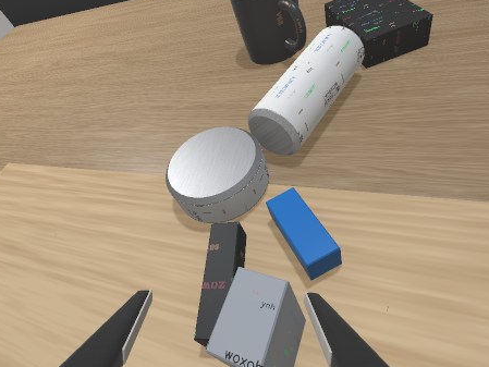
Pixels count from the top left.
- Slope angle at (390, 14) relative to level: 0 degrees
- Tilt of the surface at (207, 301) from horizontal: 0 degrees
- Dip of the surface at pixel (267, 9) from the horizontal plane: 89 degrees
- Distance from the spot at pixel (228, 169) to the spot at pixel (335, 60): 5.6 inches
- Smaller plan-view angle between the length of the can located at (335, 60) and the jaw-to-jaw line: 53 degrees
